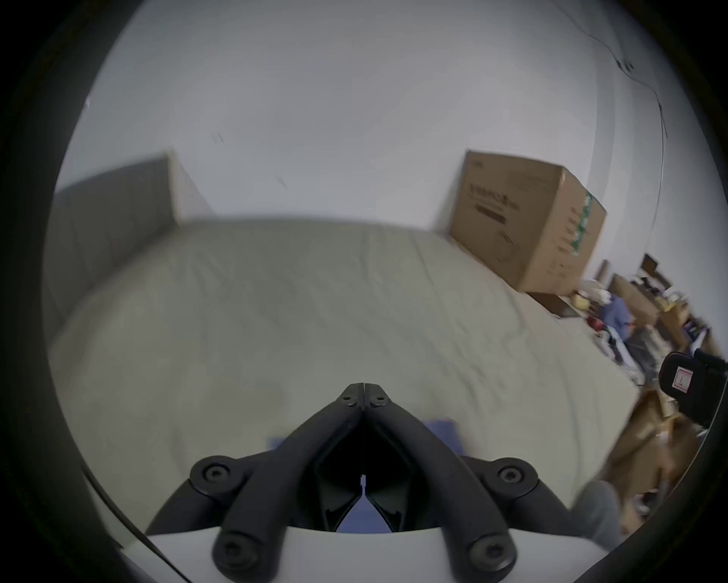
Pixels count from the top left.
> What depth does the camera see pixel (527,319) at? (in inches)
20.8 inches
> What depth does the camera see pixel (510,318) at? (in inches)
20.5 inches
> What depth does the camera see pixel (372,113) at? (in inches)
30.1 inches
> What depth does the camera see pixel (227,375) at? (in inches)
10.8 inches
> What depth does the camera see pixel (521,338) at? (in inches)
17.6 inches
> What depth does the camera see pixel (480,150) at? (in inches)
36.1 inches
